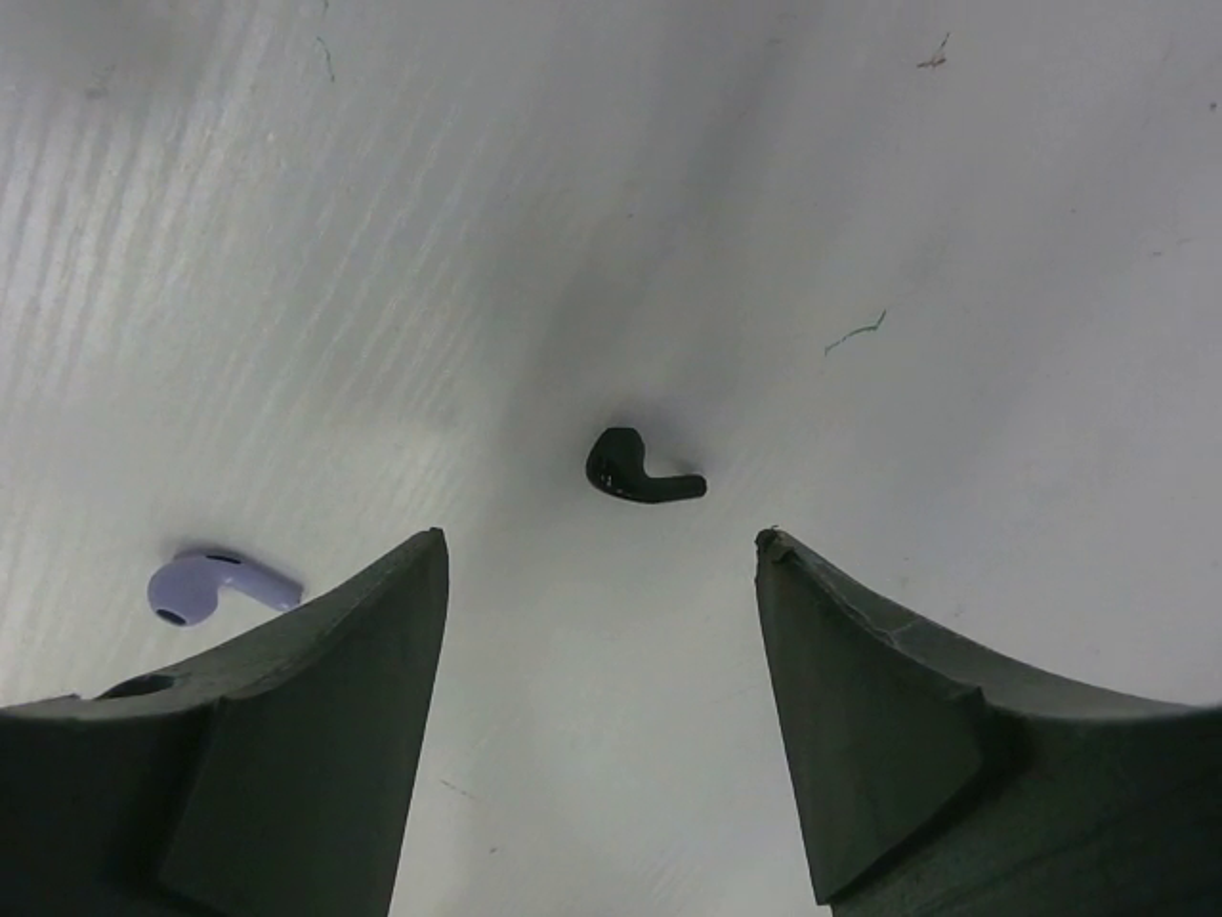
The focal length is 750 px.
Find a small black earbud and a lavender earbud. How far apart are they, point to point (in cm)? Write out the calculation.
Small black earbud: pixel (617, 457), depth ≈ 17.4 cm
Lavender earbud: pixel (184, 591), depth ≈ 16.8 cm
Gap across the image ≈ 10.3 cm
Depth gap = 17.4 - 16.8 = 0.6 cm
Straight-line distance = sqrt(gap across the image^2 + depth gap^2) = sqrt(10.3^2 + 0.6^2) = 10.3 cm
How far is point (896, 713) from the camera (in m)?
0.08
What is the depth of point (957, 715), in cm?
6.5
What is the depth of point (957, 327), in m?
0.18
